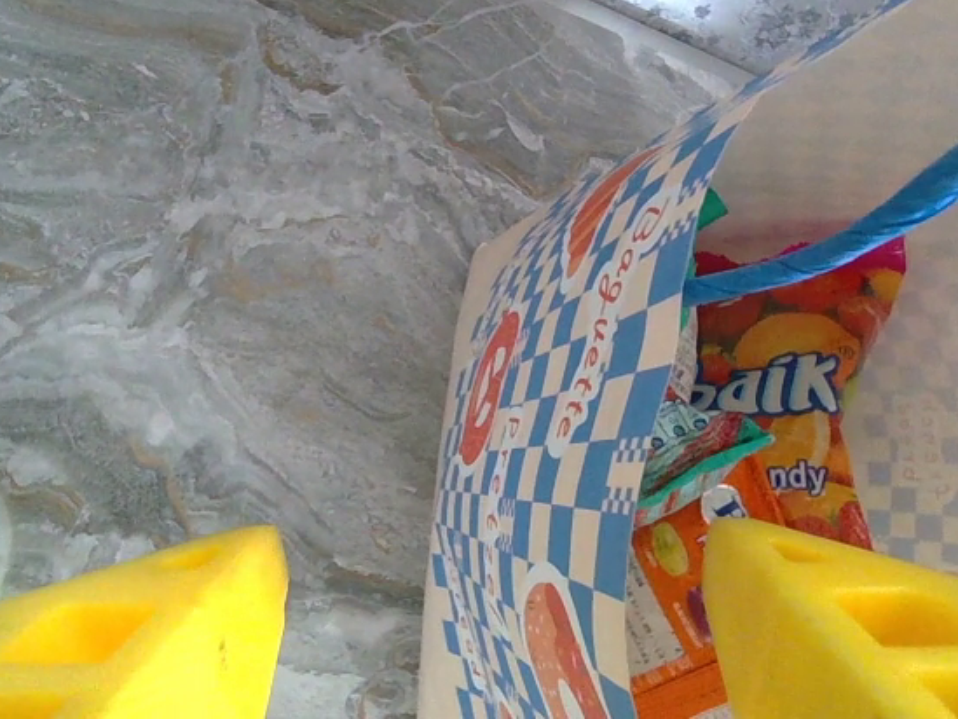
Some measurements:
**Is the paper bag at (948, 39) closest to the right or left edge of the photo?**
right

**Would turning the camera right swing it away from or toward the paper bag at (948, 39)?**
toward

